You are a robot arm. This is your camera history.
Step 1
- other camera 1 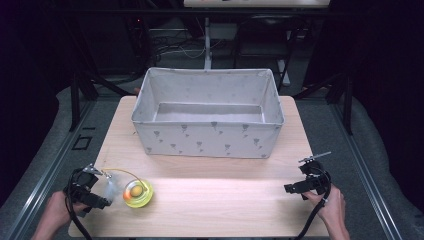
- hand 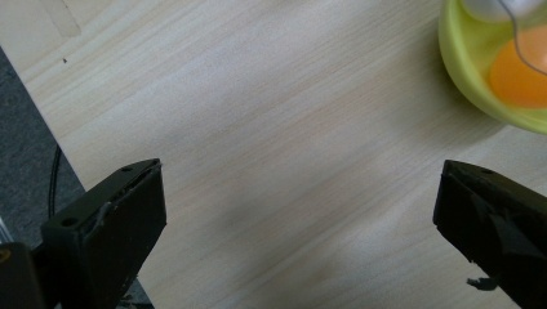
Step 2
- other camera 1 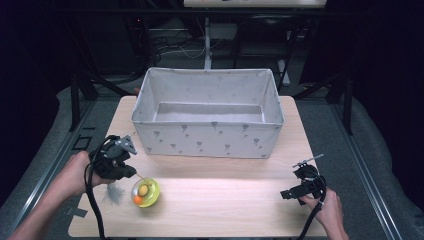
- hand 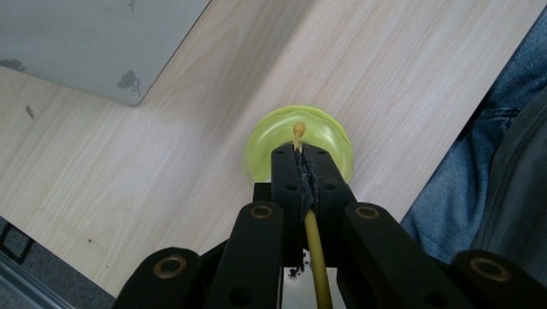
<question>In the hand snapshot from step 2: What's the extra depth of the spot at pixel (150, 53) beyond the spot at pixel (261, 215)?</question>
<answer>173 mm</answer>
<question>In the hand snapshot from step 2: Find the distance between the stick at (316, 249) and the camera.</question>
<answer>77 mm</answer>
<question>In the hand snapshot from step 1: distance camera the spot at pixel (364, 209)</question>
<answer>129 mm</answer>
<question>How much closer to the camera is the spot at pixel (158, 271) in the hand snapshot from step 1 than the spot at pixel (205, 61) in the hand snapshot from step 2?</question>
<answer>155 mm</answer>
